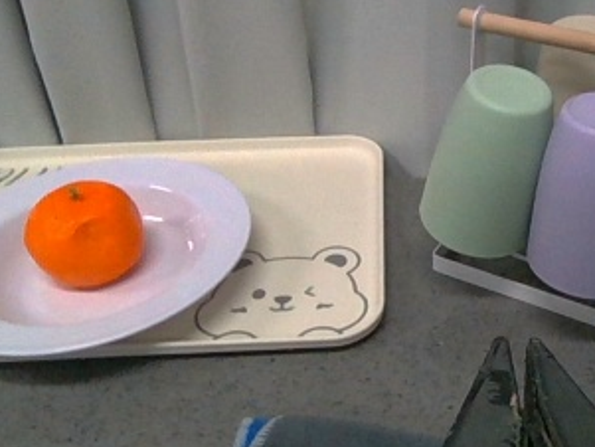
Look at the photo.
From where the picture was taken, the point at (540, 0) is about 61.8 centimeters away.
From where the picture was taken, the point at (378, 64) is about 66.6 centimeters away.
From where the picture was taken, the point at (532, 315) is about 53.0 centimeters away.
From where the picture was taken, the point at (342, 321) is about 53.9 centimeters away.
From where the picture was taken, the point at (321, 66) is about 69.8 centimeters away.
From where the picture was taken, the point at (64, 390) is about 52.2 centimeters away.
